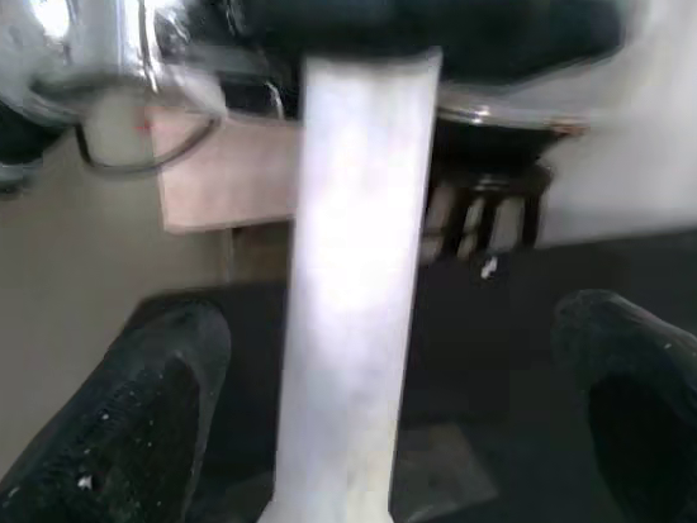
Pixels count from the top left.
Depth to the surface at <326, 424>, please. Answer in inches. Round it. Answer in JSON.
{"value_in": 4}
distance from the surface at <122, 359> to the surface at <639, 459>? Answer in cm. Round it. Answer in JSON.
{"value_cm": 7}
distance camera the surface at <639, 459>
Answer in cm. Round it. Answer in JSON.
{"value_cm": 7}
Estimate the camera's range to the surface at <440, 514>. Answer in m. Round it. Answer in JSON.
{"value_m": 0.28}
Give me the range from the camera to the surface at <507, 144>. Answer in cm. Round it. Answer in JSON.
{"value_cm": 82}
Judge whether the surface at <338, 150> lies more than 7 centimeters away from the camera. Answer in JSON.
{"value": true}
